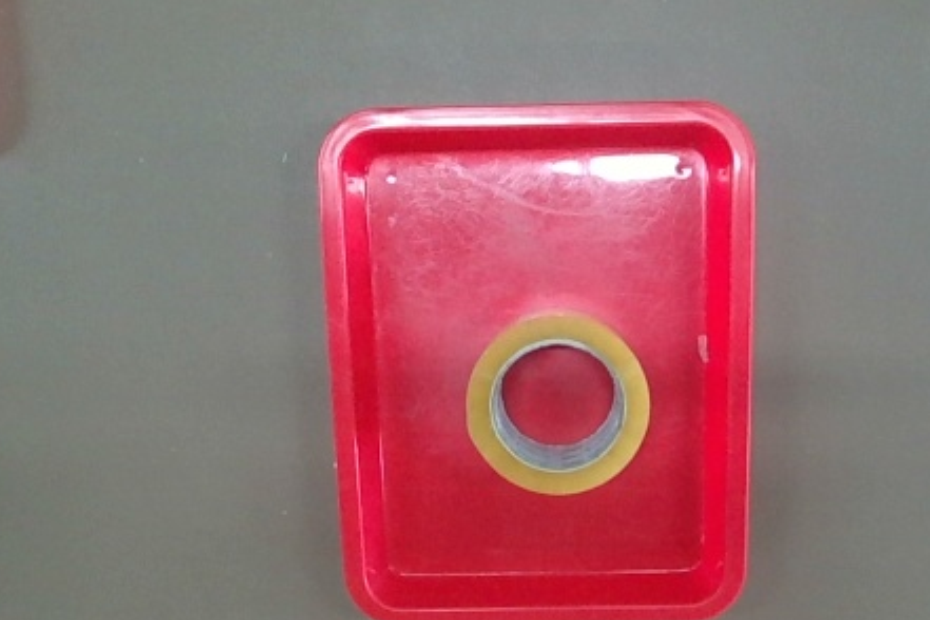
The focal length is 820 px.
estimated width of the tape seen at 555,471 ... 11.1 centimetres.
